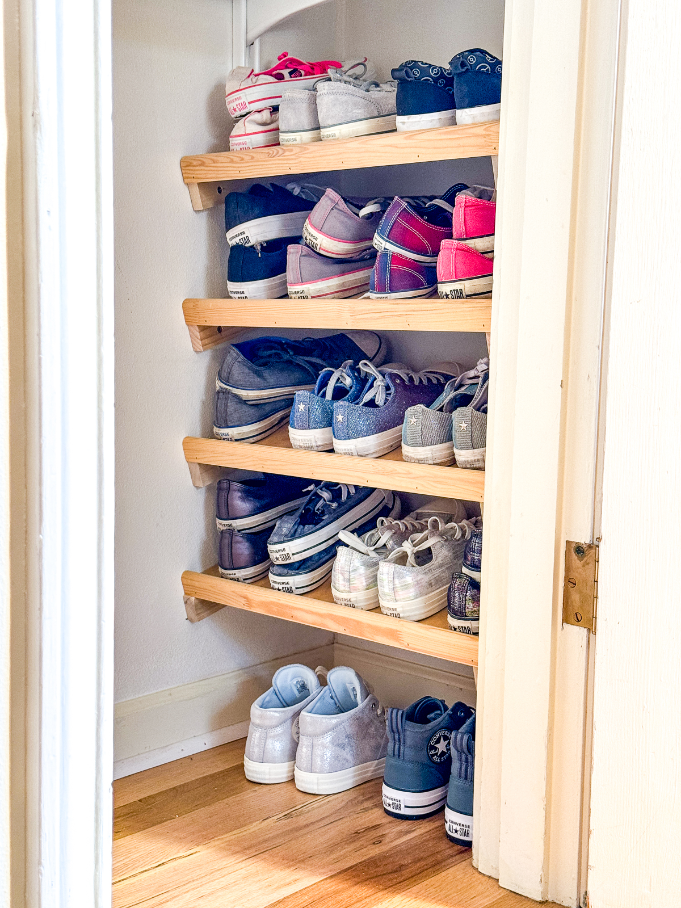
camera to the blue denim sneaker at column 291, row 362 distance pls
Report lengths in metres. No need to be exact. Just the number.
1.7
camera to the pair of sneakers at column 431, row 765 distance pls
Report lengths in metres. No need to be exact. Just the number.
1.6
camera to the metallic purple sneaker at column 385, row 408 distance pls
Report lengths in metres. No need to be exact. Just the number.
1.6
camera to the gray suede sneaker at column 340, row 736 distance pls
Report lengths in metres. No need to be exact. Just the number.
1.6
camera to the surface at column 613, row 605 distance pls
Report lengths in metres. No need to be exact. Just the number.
1.3
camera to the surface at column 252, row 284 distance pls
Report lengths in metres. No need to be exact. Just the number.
1.7
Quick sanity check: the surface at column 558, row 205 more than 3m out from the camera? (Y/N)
N
